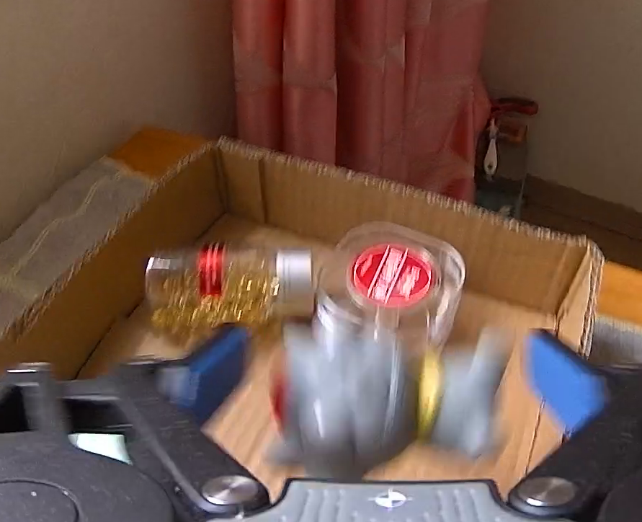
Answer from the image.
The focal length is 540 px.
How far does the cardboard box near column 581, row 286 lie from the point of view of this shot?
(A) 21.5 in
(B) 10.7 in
(B) 10.7 in
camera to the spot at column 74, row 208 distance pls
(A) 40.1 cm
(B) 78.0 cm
(A) 40.1 cm
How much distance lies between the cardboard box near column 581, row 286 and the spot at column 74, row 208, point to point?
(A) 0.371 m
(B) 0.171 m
(A) 0.371 m
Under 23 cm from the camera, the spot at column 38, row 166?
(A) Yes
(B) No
(B) No
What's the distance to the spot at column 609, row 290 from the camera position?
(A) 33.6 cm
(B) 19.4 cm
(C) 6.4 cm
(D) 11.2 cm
(A) 33.6 cm
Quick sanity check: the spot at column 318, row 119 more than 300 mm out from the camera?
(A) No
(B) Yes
(B) Yes
